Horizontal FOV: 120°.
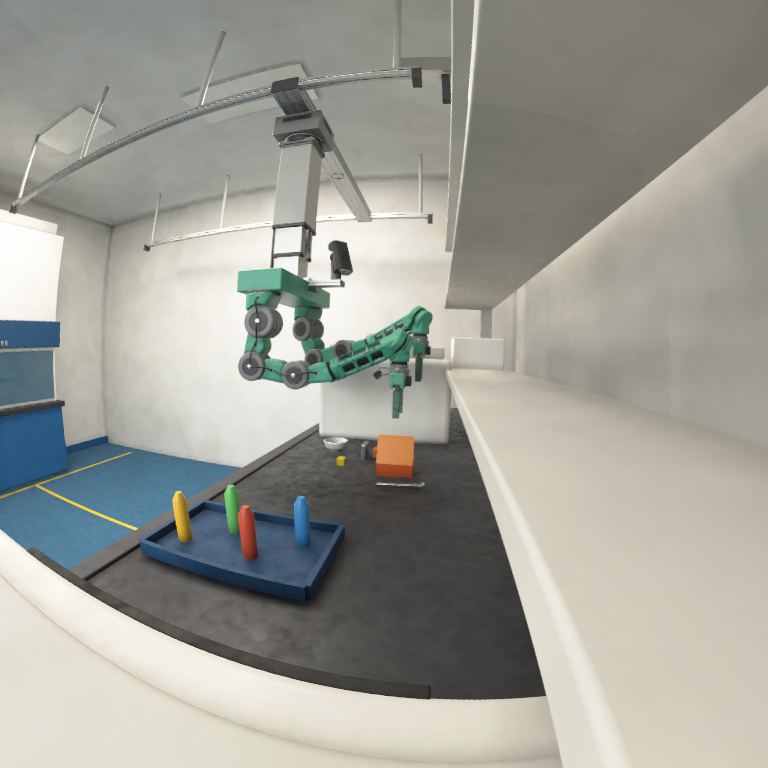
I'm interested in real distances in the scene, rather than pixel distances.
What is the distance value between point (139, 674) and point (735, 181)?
50.24 inches

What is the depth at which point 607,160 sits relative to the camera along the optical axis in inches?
17.63

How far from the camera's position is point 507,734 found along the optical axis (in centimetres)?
14.4

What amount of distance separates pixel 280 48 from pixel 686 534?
2.511 meters

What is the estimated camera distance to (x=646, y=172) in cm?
44.5

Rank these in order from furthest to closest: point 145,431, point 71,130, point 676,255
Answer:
1. point 145,431
2. point 71,130
3. point 676,255

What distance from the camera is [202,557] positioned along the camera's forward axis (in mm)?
652

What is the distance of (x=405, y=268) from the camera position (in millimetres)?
3353

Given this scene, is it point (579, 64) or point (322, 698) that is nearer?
point (322, 698)

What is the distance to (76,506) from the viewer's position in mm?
2208

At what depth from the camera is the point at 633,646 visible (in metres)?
0.068

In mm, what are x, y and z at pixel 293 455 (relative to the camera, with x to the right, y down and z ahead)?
(-386, 305, 1508)

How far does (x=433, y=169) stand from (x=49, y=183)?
10.583 ft

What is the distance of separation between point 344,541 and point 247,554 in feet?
0.785

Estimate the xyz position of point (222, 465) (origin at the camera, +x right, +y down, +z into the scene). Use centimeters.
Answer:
(-182.9, 92.3, 379.5)

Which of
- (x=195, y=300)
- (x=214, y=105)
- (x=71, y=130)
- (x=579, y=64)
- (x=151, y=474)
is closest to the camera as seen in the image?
(x=579, y=64)

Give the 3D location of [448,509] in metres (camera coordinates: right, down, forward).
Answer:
(0.188, 0.366, 1.013)

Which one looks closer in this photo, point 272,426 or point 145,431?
point 272,426

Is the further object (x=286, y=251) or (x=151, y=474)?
(x=151, y=474)

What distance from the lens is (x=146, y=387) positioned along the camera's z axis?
392.0 centimetres

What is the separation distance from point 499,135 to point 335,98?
228.5cm

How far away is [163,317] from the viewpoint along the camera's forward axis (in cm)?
380.0

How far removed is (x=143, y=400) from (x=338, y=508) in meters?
4.149
